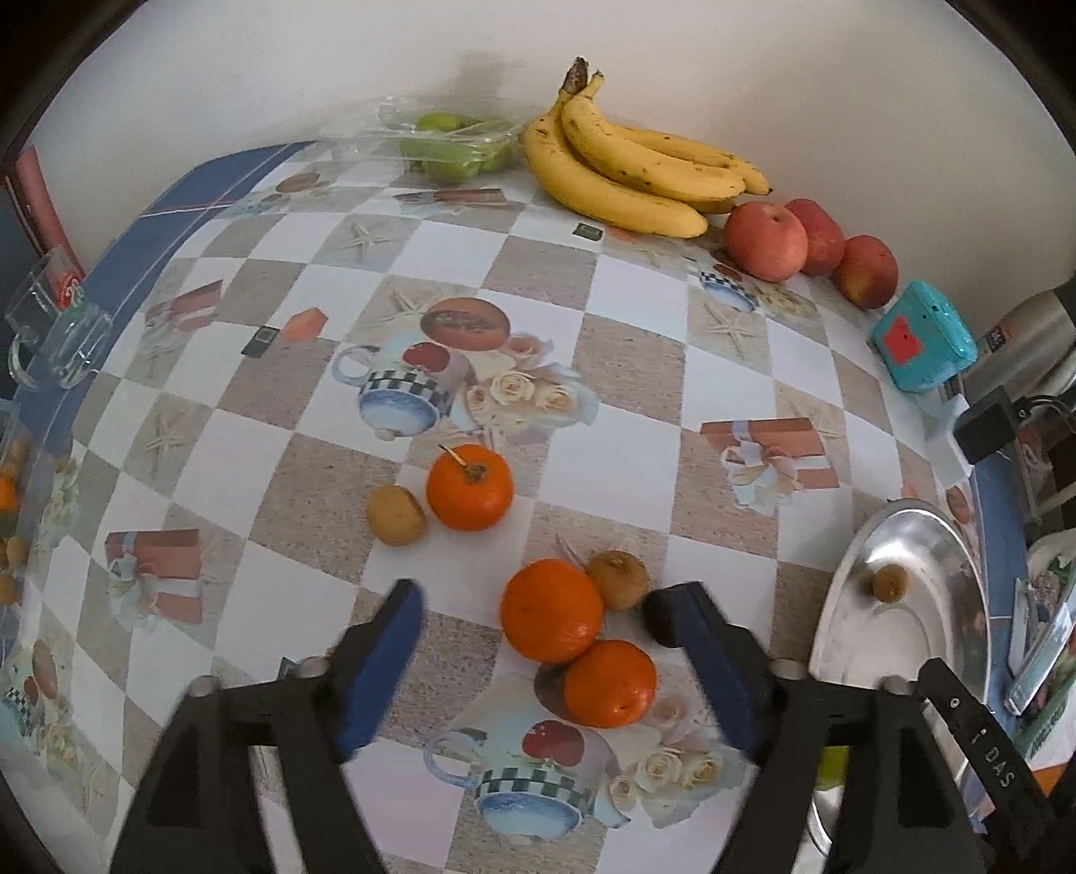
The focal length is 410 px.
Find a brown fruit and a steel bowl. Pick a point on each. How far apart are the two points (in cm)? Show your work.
Brown fruit: pixel (618, 575), depth ≈ 16.0 cm
Steel bowl: pixel (868, 641), depth ≈ 18.0 cm
Offset in the image plane ≈ 18.1 cm
Depth offset = 18.0 - 16.0 = 2.0 cm
Straight-line distance = √(offset in the image plane² + depth offset²) = √(18.1² + 2.0²) = 18.2 cm
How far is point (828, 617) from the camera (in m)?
0.151
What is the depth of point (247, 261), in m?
0.229
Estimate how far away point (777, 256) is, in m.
0.253
